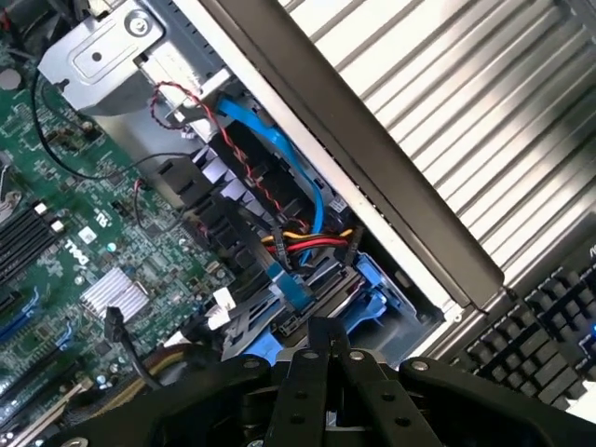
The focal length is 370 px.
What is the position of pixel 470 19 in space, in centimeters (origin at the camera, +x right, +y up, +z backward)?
(18.6, 22.4, -38.9)

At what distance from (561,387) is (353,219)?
33.8 centimetres

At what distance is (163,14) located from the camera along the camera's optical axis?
10.38 inches

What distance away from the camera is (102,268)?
34.2 cm

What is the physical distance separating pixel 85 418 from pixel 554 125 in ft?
1.74

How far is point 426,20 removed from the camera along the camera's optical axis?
0.38m

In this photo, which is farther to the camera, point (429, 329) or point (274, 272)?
point (429, 329)

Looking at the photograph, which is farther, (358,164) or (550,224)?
(550,224)

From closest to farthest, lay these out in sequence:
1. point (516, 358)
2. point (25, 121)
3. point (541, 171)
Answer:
point (25, 121) < point (516, 358) < point (541, 171)

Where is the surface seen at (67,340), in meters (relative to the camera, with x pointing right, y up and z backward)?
(-0.211, -0.104, -0.333)

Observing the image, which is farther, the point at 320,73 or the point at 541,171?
the point at 541,171

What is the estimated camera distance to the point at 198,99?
0.20 m

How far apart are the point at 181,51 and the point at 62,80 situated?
85 millimetres

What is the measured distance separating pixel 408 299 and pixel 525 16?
1.198ft

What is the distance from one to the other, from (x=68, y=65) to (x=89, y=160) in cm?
10.2

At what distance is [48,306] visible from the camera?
33.7 centimetres

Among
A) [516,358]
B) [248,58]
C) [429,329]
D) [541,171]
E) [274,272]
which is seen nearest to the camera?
[274,272]

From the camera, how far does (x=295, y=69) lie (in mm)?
204

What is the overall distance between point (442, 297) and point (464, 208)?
8.58 inches

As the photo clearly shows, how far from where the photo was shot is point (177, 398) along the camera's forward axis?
87 mm

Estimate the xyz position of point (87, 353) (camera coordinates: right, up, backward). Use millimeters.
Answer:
(-199, -119, -342)

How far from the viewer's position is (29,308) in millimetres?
325

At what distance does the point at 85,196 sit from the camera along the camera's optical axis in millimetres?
340
